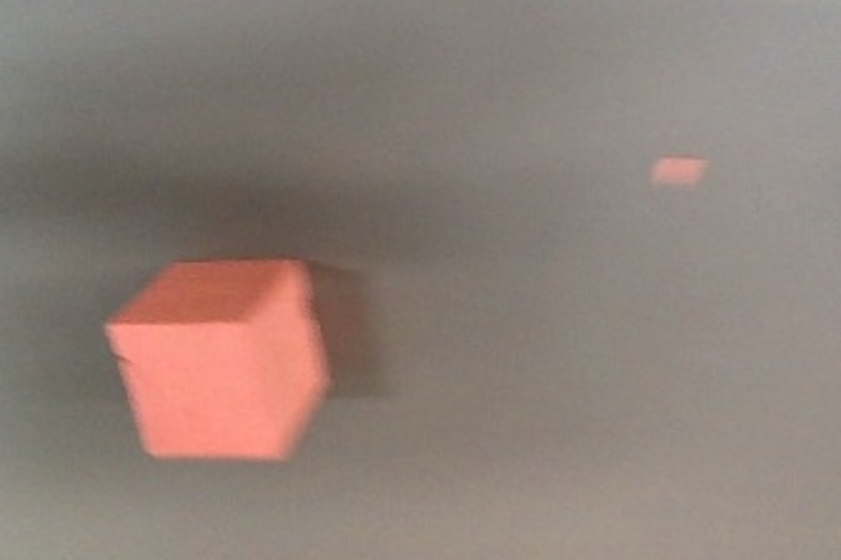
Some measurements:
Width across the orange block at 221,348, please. 8.7 cm
